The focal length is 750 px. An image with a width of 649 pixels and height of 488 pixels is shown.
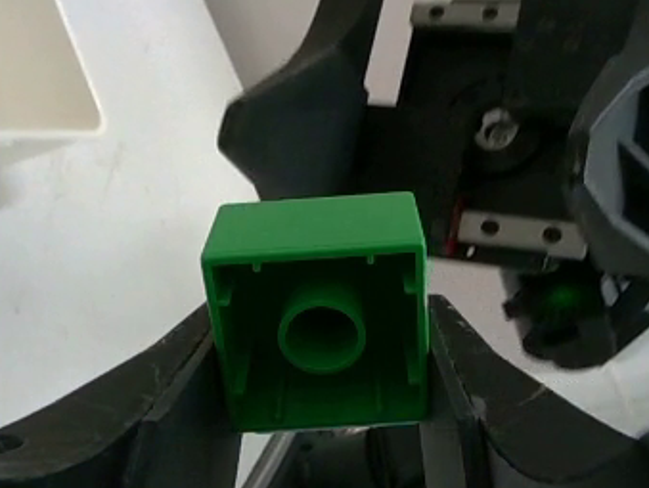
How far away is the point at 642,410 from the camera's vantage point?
48.6 centimetres

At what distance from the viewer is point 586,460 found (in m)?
0.068

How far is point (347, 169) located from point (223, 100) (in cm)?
47.0

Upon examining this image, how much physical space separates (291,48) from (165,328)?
1.359 feet

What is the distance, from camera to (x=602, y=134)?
165 mm

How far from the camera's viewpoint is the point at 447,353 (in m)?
0.108

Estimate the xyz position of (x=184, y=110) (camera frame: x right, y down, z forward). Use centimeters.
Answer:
(-11.4, -11.1, 62.4)

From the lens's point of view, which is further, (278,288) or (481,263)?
(481,263)

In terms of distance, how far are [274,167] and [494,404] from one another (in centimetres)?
13.3

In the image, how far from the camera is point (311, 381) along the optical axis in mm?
125

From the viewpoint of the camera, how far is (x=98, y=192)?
1.534ft

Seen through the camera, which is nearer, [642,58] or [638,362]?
[642,58]

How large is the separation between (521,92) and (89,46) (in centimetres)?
36.8

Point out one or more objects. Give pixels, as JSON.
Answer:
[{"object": "dark green lego", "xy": [316, 310]}]

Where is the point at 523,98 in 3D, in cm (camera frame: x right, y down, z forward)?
(6.5, -4.7, 23.9)

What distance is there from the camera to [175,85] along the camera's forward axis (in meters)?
0.621

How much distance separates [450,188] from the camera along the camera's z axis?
0.247 m

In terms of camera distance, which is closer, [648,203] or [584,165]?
[584,165]
